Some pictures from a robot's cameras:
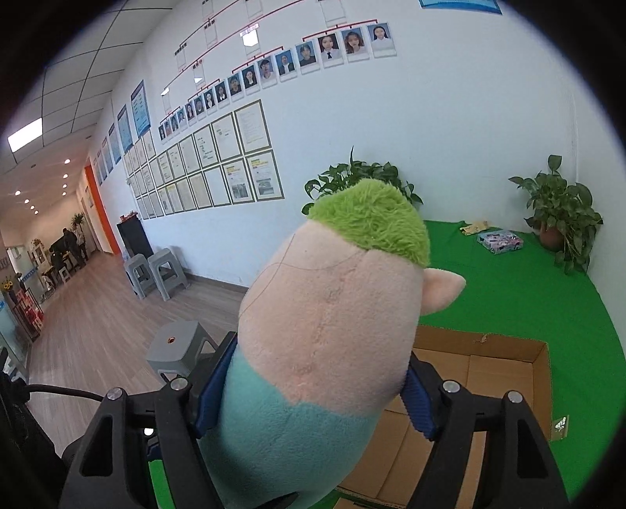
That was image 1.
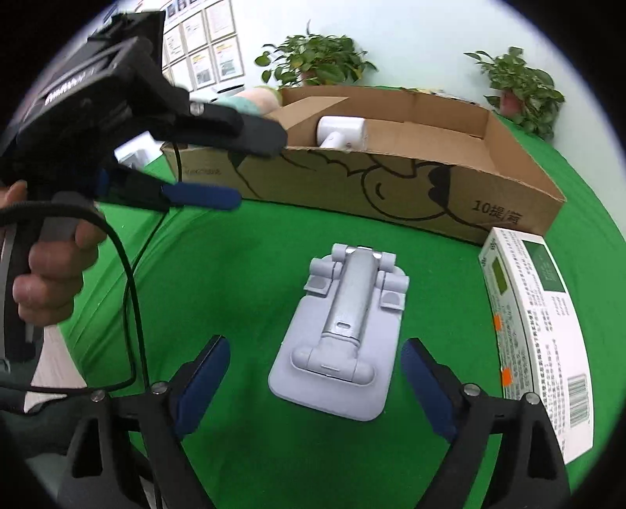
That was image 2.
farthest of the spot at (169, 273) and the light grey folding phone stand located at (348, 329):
spot at (169, 273)
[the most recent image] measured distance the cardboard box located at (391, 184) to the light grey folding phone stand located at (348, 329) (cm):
12.1
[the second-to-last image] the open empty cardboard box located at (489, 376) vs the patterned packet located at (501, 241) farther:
patterned packet
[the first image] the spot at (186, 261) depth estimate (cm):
255.3
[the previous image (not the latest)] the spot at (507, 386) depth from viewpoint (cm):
32.9
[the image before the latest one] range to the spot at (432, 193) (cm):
99.8
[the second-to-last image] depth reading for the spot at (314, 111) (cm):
104.3
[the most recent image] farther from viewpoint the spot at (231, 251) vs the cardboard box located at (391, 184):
spot at (231, 251)
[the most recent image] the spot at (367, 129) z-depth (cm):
38.2
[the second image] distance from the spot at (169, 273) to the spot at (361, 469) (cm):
22.3
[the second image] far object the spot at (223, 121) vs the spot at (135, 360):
spot at (135, 360)
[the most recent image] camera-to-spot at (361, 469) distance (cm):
9.6
